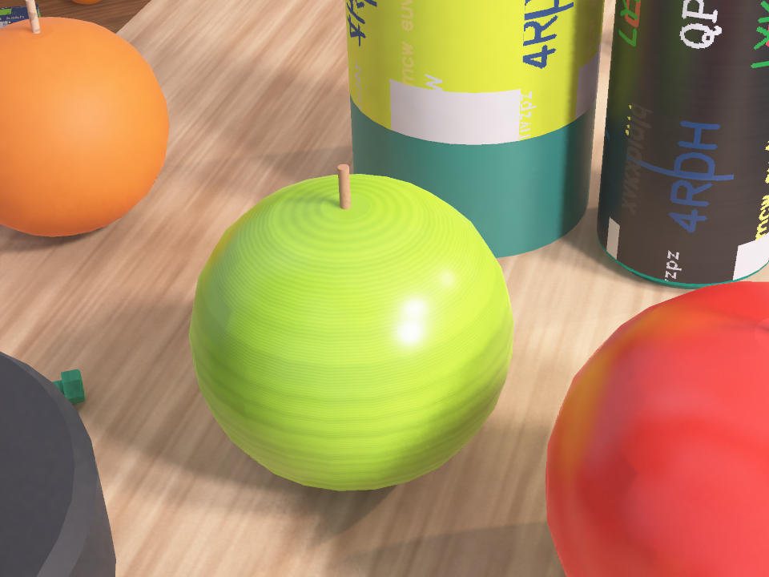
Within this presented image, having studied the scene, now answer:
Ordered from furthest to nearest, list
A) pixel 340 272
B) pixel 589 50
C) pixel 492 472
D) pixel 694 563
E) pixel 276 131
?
pixel 276 131, pixel 589 50, pixel 492 472, pixel 340 272, pixel 694 563

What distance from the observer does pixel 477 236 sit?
0.979 feet

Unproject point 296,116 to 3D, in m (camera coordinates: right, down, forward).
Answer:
(-0.032, -0.062, 0.466)

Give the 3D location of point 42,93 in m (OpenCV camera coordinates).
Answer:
(-0.097, -0.055, 0.366)

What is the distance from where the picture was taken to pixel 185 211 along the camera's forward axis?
0.417 m

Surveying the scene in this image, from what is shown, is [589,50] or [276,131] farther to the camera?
[276,131]

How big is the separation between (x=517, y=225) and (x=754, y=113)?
79 mm

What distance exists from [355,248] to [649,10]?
111 millimetres

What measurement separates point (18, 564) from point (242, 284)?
7.4cm

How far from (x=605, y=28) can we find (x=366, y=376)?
0.289m

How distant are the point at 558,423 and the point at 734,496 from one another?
0.150ft

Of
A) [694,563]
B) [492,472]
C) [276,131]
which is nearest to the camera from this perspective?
[694,563]

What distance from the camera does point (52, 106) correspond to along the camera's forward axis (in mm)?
366

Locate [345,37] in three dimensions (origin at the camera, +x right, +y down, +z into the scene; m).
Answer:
(-0.015, -0.100, 0.517)

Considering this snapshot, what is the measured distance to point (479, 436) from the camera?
1.081 ft

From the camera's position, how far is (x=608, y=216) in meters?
0.379

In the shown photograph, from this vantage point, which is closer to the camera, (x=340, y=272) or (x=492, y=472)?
(x=340, y=272)

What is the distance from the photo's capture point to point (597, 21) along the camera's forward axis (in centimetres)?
36.8

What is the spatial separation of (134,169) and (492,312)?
0.143 m

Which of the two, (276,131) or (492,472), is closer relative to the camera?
(492,472)

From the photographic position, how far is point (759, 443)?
22.2 centimetres

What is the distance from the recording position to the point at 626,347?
249mm

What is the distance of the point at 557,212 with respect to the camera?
0.393 m
